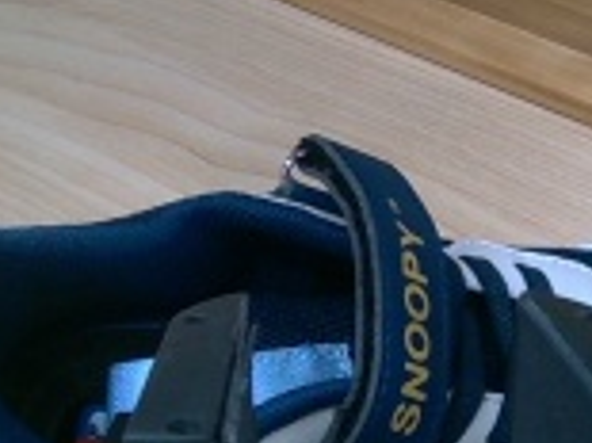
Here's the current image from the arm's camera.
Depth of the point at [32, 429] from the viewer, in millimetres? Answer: about 172 mm
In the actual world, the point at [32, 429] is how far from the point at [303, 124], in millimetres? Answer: about 159 mm
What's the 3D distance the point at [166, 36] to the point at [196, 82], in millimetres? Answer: about 29 mm
